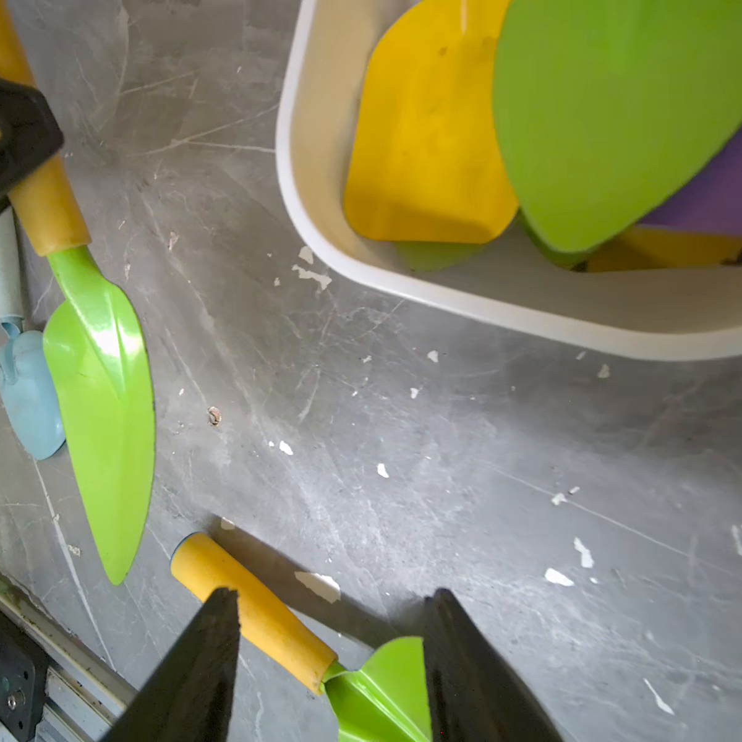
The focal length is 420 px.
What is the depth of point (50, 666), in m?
0.322
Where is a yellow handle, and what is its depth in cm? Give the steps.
Position in the image: (206, 567)
Edge pixels: (179, 546), (324, 672)
Apparent span = √((324 - 179)² + (672 - 546)²) = 192 px
Physical span ≈ 9.6 cm
Depth = focal length × physical span / apparent span = 420 × 9.6 / 192 = 21.0 cm
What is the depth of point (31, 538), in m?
0.332
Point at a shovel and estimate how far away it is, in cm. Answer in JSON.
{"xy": [379, 694], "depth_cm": 17.6}
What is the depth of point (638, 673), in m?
0.157
